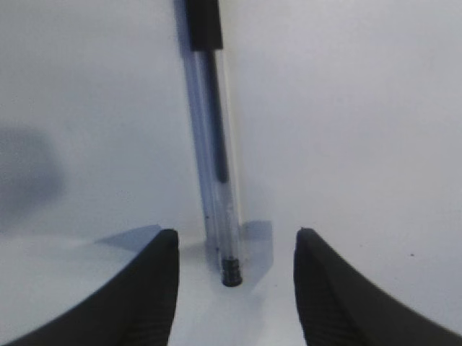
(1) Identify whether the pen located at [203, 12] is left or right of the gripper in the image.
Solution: The pen located at [203, 12]? left.
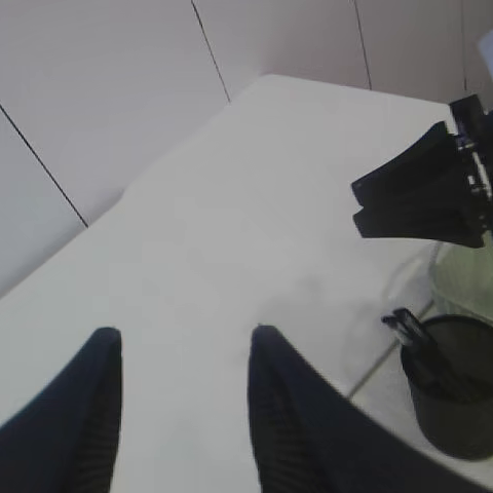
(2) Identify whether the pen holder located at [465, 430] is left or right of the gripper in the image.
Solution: The pen holder located at [465, 430]? right.
